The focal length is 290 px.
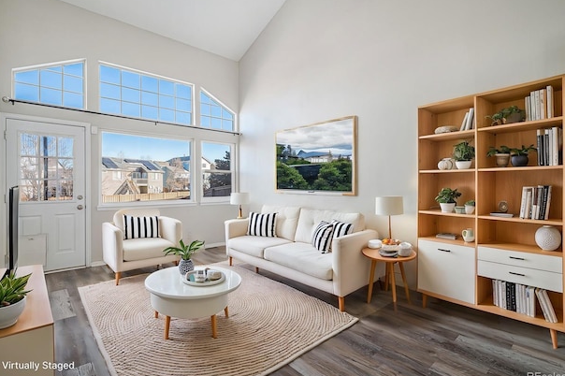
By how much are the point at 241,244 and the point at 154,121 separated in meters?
2.57

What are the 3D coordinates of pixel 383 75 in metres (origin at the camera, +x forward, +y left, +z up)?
(3.50, -1.21, 1.36)

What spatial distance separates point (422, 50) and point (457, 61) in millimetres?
413

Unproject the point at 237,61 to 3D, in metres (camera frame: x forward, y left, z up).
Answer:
(5.83, 0.89, 2.51)

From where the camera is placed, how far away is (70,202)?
4.15 metres

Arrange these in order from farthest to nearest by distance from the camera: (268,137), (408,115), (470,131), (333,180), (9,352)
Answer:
(268,137), (333,180), (408,115), (470,131), (9,352)

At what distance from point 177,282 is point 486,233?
109 inches

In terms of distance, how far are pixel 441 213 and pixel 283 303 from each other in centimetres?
178

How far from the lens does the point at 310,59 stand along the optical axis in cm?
437

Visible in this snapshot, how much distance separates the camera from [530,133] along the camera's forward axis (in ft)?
8.32

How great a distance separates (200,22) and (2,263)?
437cm

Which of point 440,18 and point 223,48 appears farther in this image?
point 223,48

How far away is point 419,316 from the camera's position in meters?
2.66

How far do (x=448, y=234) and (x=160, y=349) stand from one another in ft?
8.97

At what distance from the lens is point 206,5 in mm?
4572

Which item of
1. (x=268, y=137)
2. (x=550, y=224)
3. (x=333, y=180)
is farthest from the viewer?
(x=268, y=137)

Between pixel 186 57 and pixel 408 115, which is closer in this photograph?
pixel 408 115

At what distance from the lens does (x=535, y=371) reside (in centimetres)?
189

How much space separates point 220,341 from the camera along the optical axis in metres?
2.28

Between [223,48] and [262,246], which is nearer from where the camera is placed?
[262,246]

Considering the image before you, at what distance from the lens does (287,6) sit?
474 cm

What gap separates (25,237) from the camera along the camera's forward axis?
3864 mm

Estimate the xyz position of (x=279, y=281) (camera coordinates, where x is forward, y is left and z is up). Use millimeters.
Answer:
(3643, 37, -1150)
